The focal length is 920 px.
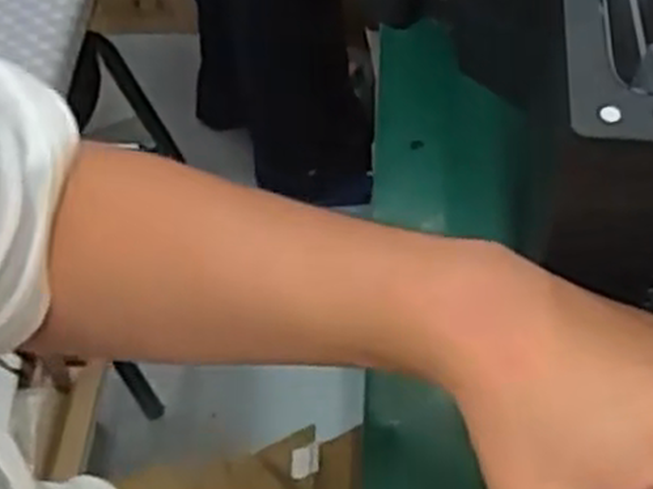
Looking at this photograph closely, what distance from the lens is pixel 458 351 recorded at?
1.003 feet

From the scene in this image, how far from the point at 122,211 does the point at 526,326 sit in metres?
0.171

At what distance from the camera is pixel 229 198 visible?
38.3 centimetres

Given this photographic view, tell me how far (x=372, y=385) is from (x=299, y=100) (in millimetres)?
1182

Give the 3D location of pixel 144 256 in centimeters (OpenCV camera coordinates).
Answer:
(-6.8, 0.3, 37.8)

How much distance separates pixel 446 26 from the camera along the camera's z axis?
0.534 meters

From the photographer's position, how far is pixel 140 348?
0.398 metres

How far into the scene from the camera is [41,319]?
0.386m

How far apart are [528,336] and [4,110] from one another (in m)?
0.212

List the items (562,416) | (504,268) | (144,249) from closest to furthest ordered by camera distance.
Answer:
(562,416) < (504,268) < (144,249)

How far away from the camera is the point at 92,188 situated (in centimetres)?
39.2

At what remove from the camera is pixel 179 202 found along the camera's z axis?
379mm

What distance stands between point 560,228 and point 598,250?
0.85 inches

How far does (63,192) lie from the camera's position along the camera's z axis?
39.5 cm

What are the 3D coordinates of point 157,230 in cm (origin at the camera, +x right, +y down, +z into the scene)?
(-6.3, -0.7, 37.6)

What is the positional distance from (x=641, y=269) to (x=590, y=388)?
7.6 centimetres

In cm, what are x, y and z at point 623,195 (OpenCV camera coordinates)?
(9.7, -1.5, 29.3)

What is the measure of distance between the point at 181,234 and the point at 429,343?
113 millimetres

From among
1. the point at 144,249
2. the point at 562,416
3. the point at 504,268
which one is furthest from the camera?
the point at 144,249

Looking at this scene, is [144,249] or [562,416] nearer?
[562,416]

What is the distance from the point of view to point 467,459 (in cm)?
42.6
